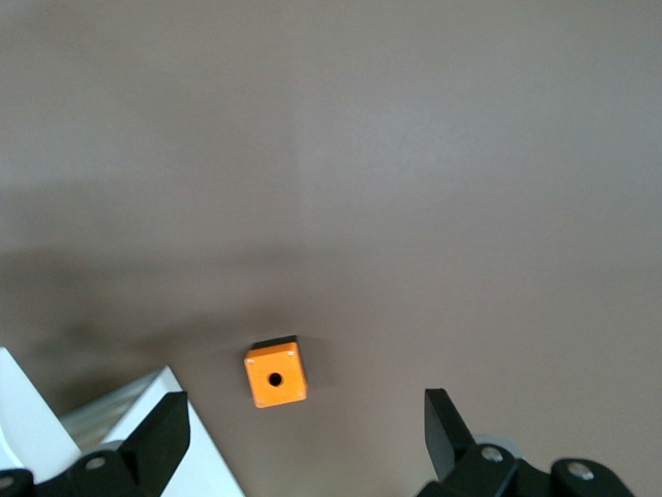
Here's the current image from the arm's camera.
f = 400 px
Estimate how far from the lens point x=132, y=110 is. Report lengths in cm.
Its depth is about 57.7 centimeters.
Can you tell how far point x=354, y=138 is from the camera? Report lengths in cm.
58.5 centimeters.
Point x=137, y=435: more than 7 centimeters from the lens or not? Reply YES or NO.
YES
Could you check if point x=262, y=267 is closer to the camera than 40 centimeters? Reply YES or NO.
NO
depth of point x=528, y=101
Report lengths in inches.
Somewhere near 22.7 inches.
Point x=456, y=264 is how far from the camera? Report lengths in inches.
24.2 inches, roughly.
